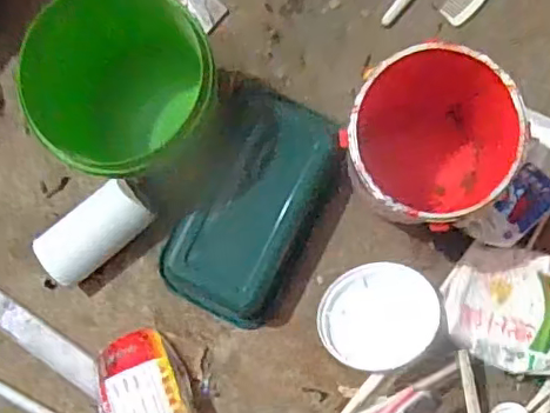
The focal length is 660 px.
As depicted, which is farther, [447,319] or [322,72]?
[322,72]

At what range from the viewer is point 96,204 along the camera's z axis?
54.2 centimetres

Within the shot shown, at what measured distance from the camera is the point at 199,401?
1.775 feet

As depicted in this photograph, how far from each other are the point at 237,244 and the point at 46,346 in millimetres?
185

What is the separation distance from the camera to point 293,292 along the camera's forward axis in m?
0.55

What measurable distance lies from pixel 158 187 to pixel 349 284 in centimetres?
17.8

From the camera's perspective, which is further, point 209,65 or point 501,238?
point 501,238

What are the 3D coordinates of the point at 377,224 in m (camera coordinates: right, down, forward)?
(0.084, 0.015, 0.543)

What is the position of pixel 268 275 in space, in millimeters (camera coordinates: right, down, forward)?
(-5, 55, 516)

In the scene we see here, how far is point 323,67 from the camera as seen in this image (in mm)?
555

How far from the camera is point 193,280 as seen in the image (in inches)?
20.42

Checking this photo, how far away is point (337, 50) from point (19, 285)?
1.087ft

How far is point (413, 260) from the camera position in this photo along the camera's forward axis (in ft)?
1.77

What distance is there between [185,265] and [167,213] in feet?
0.18

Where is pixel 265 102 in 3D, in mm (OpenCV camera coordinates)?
(-8, -82, 535)

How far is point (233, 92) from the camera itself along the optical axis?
54.4 cm

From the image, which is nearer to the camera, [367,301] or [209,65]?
[209,65]

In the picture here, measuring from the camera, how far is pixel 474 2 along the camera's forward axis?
1.800ft

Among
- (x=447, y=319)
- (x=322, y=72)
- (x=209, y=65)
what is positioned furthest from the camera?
(x=322, y=72)

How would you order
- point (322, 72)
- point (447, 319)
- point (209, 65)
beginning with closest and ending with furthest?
point (209, 65)
point (447, 319)
point (322, 72)

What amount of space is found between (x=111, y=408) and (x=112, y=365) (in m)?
0.04

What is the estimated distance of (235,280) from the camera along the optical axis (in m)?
0.51

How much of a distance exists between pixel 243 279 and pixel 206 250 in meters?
0.04
